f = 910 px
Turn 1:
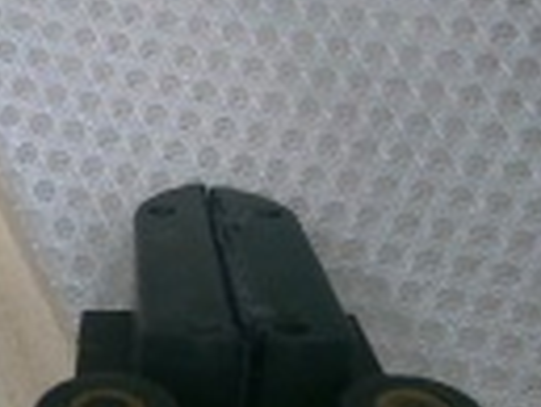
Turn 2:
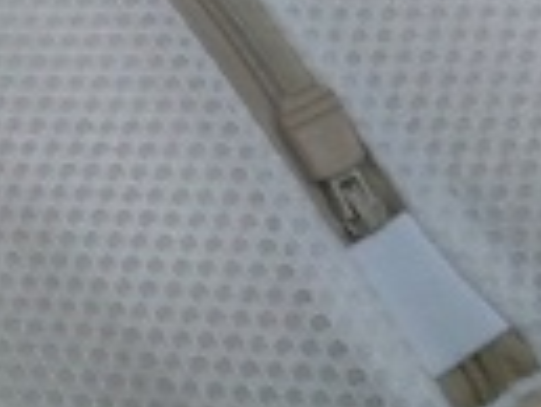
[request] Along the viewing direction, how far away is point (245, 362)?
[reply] roughly 152 millimeters
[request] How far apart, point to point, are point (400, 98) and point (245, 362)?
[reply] roughly 53 millimeters
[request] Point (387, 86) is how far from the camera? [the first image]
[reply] roughly 113 millimeters
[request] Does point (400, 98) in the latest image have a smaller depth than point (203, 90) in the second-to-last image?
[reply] no
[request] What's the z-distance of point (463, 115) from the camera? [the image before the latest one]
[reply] roughly 113 millimeters
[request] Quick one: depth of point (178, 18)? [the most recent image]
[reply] roughly 165 millimeters
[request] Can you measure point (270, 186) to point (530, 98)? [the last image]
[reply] roughly 47 millimeters
